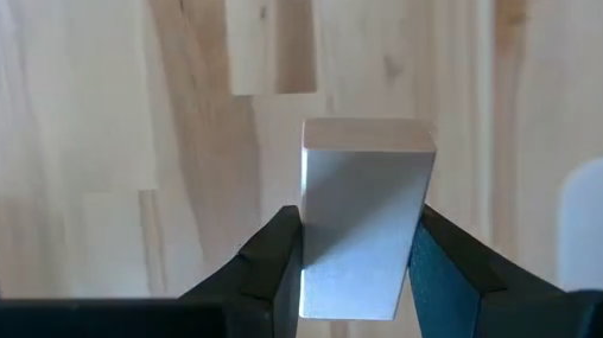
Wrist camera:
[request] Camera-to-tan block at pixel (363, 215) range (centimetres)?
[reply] 9.3cm, roughly.
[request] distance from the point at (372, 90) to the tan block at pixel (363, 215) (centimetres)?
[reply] Close to 11.5cm.
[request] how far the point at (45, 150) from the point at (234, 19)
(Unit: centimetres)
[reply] 12.5cm
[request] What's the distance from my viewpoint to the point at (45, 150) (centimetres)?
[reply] About 21.4cm from the camera.
